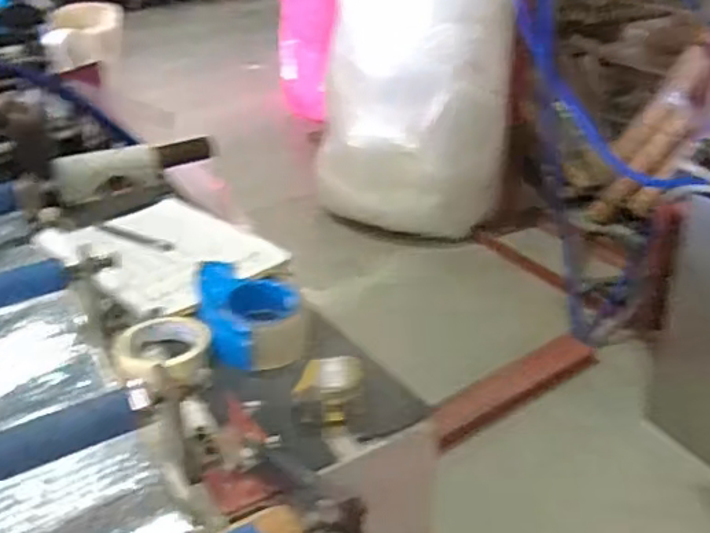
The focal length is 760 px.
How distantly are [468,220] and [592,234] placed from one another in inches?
16.71

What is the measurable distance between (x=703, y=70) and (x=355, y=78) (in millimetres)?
1047

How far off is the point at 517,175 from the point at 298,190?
29.93 inches

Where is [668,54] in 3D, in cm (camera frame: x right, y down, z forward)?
(102.0, -69.2, 254.4)

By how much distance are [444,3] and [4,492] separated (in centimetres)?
192.9

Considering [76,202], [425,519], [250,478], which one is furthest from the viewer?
[76,202]

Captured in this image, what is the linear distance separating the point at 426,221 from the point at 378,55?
59.1 centimetres

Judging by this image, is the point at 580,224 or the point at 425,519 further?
the point at 580,224

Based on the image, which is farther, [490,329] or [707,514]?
[490,329]

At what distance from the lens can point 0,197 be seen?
3.687ft

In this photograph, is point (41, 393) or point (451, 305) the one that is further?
point (451, 305)

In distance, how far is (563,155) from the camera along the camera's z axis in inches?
104.28

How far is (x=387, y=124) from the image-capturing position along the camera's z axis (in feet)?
8.07

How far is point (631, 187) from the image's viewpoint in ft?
8.36

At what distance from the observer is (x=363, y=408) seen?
708 mm

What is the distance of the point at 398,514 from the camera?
76.8 cm

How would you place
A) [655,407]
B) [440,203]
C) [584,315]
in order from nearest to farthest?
1. [655,407]
2. [584,315]
3. [440,203]

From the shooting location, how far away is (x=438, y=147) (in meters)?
2.48

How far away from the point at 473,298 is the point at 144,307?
150.3 cm

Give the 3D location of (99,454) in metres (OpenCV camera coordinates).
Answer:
(-0.230, 0.169, 0.676)

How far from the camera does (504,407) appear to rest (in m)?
1.83

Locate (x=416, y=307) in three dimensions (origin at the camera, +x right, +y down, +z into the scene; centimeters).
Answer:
(18.0, 11.9, 224.7)

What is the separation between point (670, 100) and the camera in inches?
99.02
